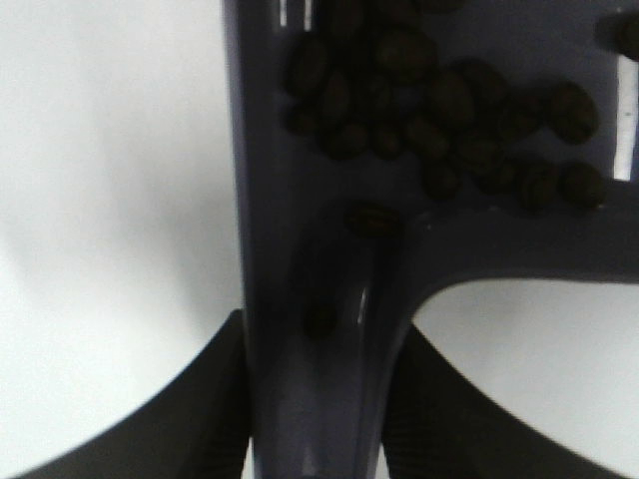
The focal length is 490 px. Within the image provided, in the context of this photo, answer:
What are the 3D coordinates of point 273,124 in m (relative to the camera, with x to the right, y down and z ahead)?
(-0.009, -0.018, 0.097)

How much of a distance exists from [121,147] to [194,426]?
0.06 metres

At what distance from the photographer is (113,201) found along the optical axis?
4.35 inches

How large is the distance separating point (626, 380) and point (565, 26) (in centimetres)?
10.0

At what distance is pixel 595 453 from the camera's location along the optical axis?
15.4 cm

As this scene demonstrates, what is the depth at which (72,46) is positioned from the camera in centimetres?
9.3

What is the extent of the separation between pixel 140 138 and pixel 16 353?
7.9 cm

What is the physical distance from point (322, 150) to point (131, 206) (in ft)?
0.15

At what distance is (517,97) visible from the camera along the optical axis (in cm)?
9.6

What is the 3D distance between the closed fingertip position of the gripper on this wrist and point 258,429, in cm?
2.6

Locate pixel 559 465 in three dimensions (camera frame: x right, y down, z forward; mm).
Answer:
(30, 31, 62)

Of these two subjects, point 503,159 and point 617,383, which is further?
point 617,383

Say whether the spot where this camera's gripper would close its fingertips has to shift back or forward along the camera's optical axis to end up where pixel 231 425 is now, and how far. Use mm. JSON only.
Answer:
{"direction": "back", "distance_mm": 33}

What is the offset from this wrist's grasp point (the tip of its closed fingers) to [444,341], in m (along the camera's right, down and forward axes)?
(0.034, 0.001, 0.010)

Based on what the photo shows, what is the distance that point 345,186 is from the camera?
0.333 ft

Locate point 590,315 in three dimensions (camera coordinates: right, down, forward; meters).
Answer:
(0.068, 0.024, 0.124)

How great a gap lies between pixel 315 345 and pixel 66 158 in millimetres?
69

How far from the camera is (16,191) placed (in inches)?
4.33

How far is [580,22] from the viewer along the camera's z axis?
9.1 cm

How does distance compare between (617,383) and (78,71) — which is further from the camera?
(617,383)

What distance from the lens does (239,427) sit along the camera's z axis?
0.315 ft

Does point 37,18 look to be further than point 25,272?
No

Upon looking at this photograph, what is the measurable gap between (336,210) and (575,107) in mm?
50

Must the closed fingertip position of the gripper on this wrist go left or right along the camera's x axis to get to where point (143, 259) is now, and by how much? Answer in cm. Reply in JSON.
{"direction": "left", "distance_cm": 4.2}

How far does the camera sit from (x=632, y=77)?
0.10m
